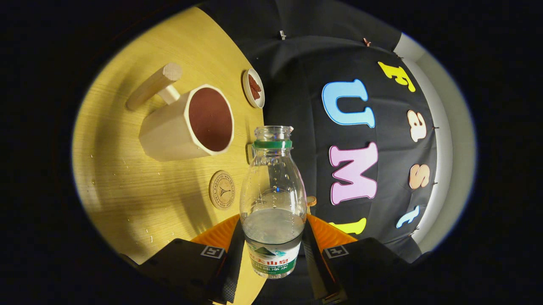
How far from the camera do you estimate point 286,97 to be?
69.7 centimetres

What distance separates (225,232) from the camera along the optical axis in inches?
3.88

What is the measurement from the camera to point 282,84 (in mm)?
697

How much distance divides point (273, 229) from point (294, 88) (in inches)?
30.94

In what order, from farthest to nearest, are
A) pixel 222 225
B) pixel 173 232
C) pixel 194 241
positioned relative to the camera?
pixel 173 232, pixel 222 225, pixel 194 241

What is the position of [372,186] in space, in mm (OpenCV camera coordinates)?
(564, 189, 641)

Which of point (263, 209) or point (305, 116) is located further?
point (305, 116)

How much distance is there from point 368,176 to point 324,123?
1.372ft

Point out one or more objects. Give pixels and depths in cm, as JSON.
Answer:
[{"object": "cup", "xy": [187, 125], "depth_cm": 8.7}, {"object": "bottle", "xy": [272, 198], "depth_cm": 9.9}]

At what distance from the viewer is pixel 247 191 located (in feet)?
0.344

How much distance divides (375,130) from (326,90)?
1.231ft

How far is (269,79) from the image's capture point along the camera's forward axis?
2.342ft

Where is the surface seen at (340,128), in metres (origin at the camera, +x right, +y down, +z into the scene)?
(0.341, -0.176, 0.654)

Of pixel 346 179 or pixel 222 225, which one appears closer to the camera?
pixel 222 225

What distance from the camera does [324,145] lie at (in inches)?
26.70

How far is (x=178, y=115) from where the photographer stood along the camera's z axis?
0.286 ft

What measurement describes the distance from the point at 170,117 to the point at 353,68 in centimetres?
98.8

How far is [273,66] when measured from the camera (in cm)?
70.3
